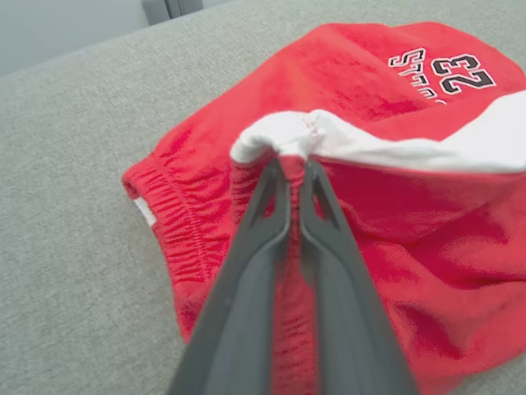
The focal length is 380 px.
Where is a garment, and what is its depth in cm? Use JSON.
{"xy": [415, 126], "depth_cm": 17.3}
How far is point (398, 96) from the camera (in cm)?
23.1
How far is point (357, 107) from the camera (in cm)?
23.3
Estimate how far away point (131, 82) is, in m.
0.292
